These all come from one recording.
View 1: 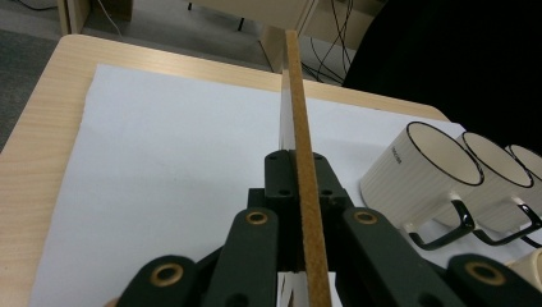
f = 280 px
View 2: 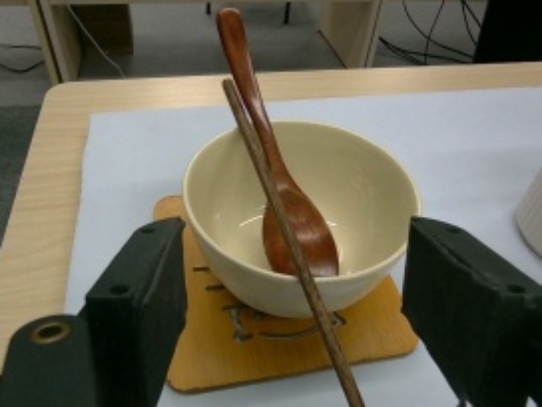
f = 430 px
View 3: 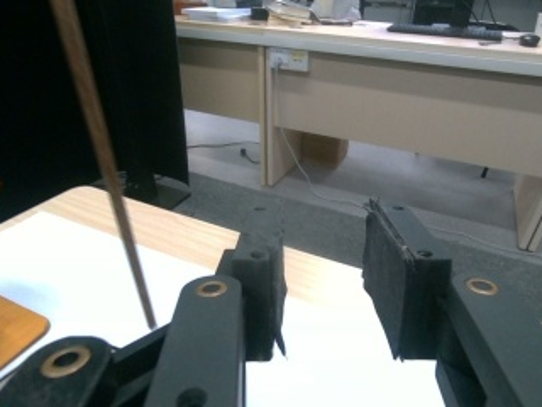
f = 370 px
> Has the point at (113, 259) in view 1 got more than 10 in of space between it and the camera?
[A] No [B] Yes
[A] No
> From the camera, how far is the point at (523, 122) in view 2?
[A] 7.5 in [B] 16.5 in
[B] 16.5 in
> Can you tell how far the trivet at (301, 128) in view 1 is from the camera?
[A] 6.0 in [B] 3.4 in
[B] 3.4 in
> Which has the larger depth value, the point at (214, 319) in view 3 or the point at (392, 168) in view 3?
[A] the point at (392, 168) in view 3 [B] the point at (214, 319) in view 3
[A] the point at (392, 168) in view 3
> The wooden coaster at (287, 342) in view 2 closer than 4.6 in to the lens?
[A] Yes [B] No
[B] No
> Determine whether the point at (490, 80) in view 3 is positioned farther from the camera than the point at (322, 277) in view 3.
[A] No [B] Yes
[B] Yes
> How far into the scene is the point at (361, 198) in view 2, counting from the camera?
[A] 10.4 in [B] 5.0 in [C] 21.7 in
[A] 10.4 in
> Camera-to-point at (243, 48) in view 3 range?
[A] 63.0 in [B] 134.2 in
[A] 63.0 in
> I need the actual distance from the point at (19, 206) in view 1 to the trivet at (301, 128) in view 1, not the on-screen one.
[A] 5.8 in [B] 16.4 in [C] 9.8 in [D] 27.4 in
[C] 9.8 in
